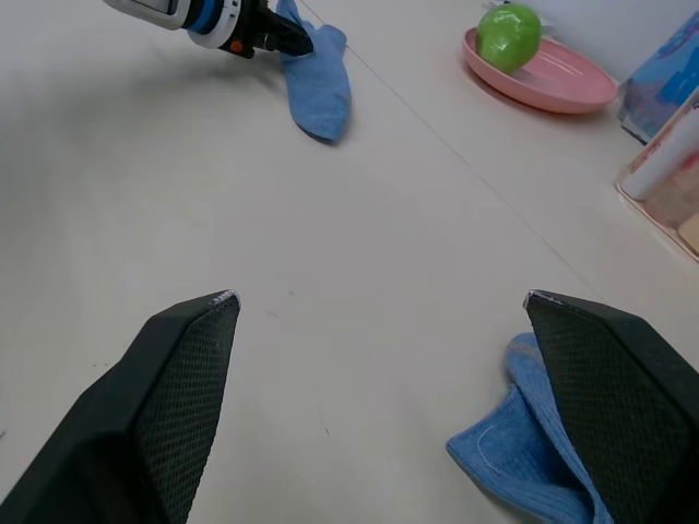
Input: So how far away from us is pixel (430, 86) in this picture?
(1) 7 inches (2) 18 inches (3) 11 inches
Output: 2
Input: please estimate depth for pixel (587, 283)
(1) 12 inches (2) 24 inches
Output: 1
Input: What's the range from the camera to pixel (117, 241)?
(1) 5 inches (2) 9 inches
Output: 2
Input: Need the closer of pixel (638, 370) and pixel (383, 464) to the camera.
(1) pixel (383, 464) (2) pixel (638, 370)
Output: 2
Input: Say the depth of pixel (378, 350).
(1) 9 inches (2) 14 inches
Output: 1
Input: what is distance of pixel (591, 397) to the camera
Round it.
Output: 3 inches
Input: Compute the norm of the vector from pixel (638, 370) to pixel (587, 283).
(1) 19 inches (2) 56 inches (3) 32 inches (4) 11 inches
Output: 4
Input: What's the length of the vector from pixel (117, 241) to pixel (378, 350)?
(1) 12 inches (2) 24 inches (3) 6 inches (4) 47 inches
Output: 3
